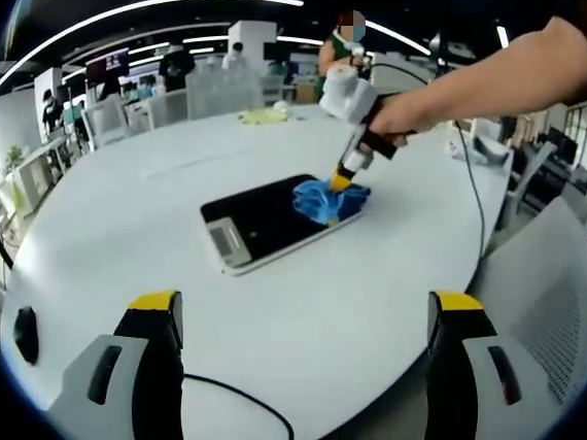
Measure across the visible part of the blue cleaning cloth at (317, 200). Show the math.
True span: about 11.2 cm
Edge pixels: (293, 197), (361, 208)
Span in pixels = sqrt((361 - 293)^2 + (208 - 197)^2) = 69 px
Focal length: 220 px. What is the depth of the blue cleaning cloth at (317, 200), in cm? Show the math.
Depth = focal length * true span / span in pixels = 220 * 11.2 / 69 = 35.7 cm
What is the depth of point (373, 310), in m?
0.201
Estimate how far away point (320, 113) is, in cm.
108.3
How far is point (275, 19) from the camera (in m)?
4.047
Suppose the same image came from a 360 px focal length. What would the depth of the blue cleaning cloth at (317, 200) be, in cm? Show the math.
Depth = focal length * true span / span in pixels = 360 * 11.2 / 69 = 58.4 cm
